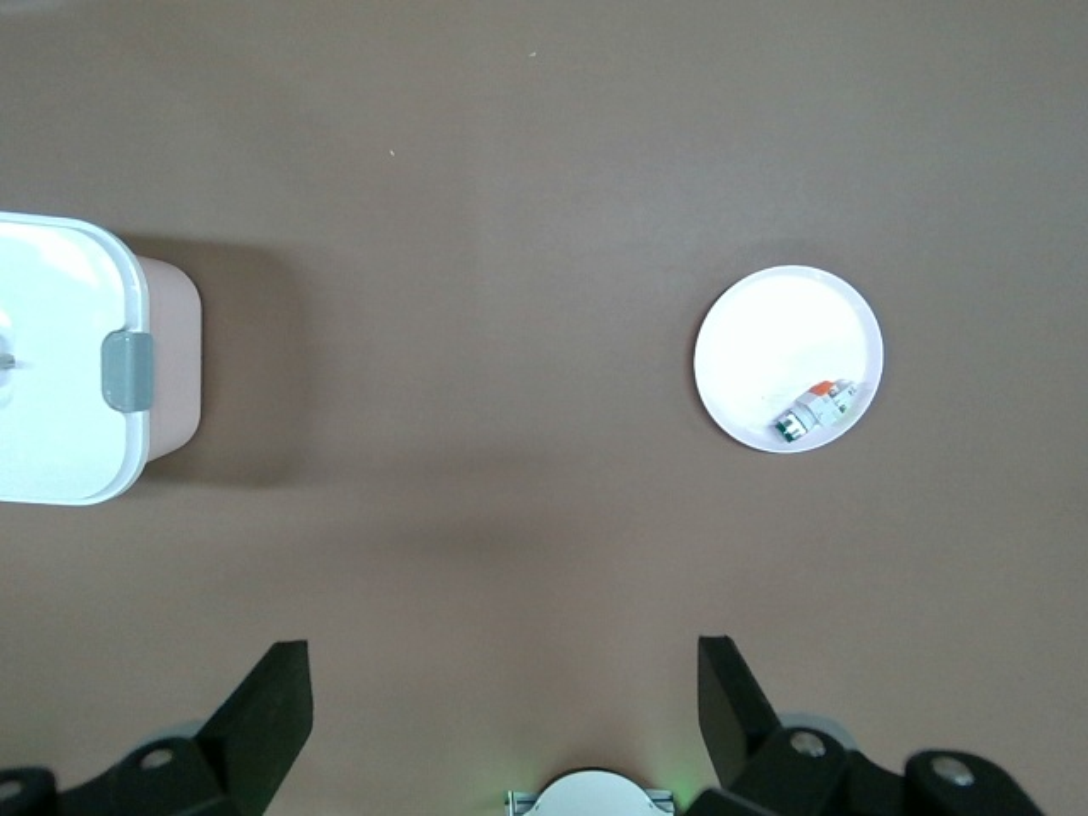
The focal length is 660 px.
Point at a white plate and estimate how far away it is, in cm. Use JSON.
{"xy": [787, 330], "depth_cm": 65.5}
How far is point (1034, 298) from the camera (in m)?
0.646
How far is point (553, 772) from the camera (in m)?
0.735
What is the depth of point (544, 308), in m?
0.668
